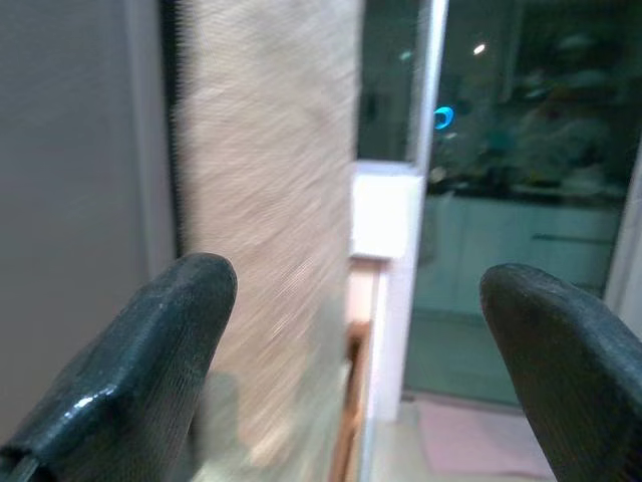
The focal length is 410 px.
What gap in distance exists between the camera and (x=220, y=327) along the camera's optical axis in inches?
3.63

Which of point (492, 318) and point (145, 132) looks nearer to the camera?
point (492, 318)

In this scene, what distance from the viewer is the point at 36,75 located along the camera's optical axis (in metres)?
0.14

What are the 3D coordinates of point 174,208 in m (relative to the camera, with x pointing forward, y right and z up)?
(0.163, -0.060, 0.013)

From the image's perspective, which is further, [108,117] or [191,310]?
[108,117]

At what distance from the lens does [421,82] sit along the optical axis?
1122 millimetres

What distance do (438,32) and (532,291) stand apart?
1174mm

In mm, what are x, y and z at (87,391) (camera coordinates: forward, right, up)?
(56, -32, -20)

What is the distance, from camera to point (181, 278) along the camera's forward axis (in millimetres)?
78

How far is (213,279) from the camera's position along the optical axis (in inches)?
3.40

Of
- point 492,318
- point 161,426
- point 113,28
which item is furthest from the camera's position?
point 113,28

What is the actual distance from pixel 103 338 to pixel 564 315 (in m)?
0.08

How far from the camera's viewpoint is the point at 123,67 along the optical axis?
0.14m

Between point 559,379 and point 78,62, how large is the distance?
0.535 feet

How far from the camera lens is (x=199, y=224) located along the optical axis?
17.5 centimetres

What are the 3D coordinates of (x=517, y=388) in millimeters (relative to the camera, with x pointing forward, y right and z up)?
(85, 40, -30)

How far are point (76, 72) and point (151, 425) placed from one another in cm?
12.8

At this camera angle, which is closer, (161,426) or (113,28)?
(161,426)

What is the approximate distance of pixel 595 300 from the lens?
0.240ft

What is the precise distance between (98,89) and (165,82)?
2.3cm

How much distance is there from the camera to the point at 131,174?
0.15 metres

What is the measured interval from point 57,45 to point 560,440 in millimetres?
175

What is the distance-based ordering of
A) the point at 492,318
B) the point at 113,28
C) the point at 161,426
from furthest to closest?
the point at 113,28, the point at 492,318, the point at 161,426
